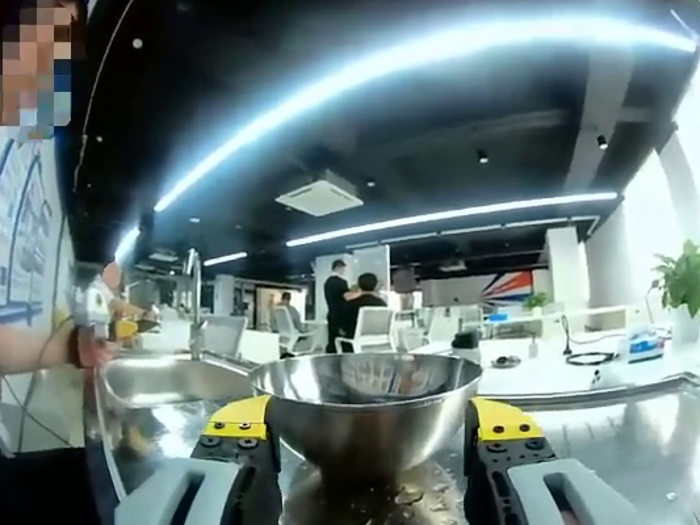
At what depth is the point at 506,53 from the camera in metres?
1.41

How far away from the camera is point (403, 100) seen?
2133 mm

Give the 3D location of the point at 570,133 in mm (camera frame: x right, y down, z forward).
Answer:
(2313, -1427, 2044)

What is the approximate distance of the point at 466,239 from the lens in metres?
4.97

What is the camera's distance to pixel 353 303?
3.00 meters

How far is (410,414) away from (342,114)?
2.67 meters

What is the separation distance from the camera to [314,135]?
2.65m

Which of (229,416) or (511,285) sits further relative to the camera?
(511,285)

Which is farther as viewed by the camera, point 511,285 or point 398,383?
point 511,285

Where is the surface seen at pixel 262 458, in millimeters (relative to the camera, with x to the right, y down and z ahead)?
(-28, 58, 65)

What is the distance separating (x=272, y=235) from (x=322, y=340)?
93.02 inches

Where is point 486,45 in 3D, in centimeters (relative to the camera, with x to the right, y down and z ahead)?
(94.9, -162.6, 139.9)

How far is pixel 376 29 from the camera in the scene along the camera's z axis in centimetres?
143.2

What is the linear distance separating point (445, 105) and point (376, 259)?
3.17 metres

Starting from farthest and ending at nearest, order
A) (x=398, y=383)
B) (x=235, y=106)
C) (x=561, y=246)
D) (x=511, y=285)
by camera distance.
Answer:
(x=511, y=285), (x=561, y=246), (x=235, y=106), (x=398, y=383)

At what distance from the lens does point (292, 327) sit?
10.735ft

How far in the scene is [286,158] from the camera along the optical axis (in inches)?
118.40

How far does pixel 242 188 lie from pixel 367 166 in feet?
5.70

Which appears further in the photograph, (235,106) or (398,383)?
(235,106)

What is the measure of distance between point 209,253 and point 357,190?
4.15m

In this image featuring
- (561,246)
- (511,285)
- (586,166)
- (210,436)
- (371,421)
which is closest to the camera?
(210,436)

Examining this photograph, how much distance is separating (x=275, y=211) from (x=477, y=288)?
3963mm

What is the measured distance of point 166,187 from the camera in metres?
3.22
